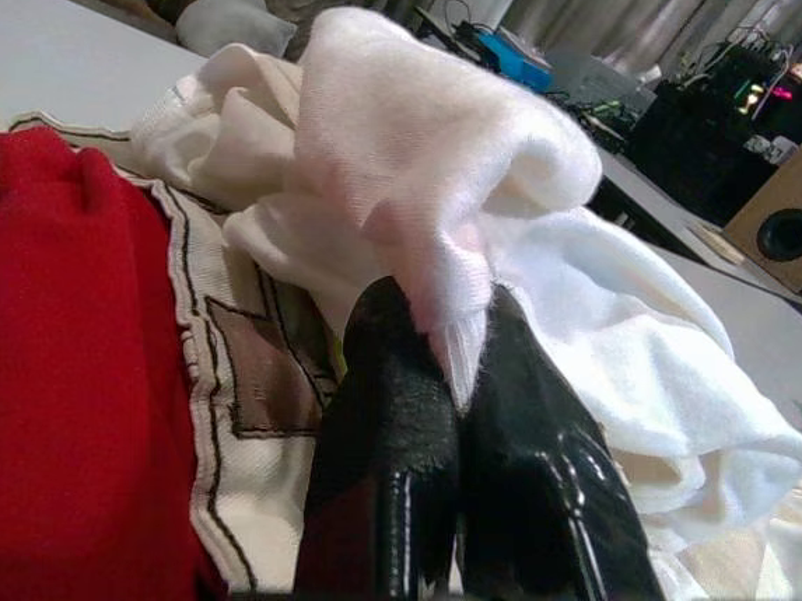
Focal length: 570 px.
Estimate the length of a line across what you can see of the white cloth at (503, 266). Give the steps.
Actual size ≈ 23.5 cm
Edges: (231, 48), (785, 492)
Size in the image = √((785 − 231)² + (492 − 48)²) = 710 px
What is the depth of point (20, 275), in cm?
11.1
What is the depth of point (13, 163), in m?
0.147
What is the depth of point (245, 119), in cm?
18.1
